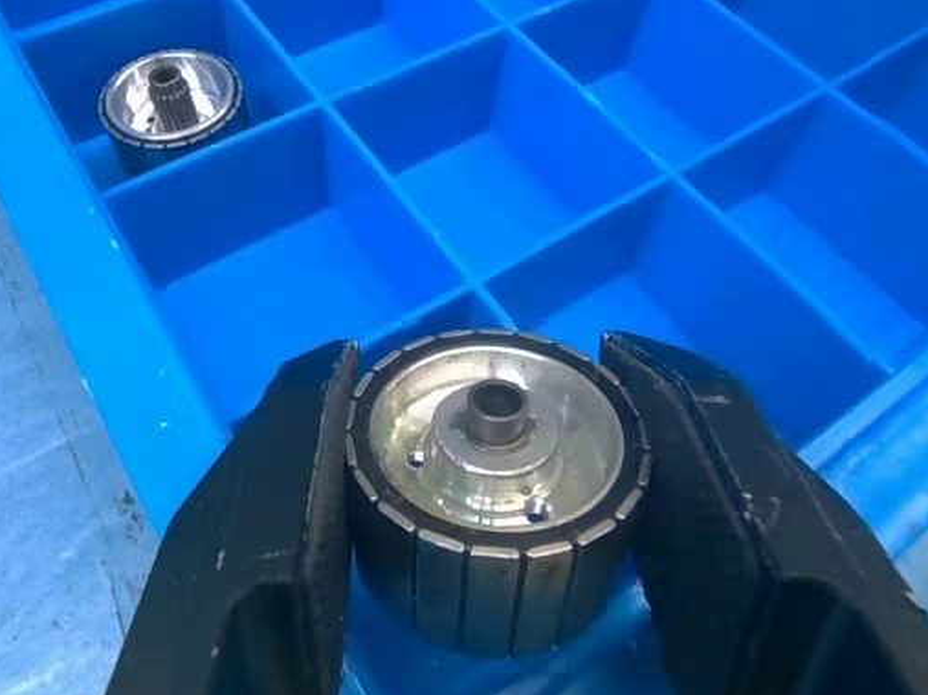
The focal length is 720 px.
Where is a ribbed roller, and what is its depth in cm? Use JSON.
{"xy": [492, 485], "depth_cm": 7.5}
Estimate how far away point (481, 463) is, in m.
0.076
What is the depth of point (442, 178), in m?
0.187
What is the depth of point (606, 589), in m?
0.078
